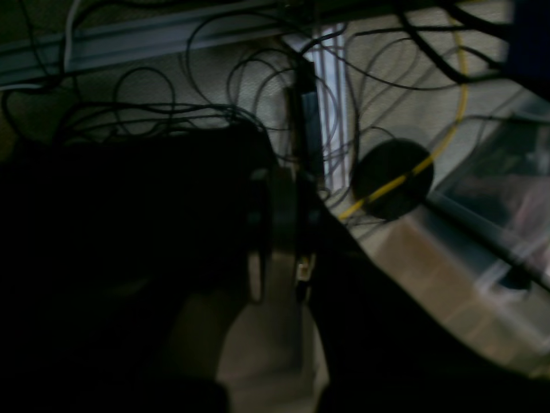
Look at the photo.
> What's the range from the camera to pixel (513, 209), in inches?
27.6 in
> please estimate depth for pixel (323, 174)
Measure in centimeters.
73.4 cm
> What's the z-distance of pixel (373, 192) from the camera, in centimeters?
78.8 cm
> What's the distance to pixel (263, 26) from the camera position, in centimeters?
57.9 cm
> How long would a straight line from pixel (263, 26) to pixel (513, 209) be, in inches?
26.5 in
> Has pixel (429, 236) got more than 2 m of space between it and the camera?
No
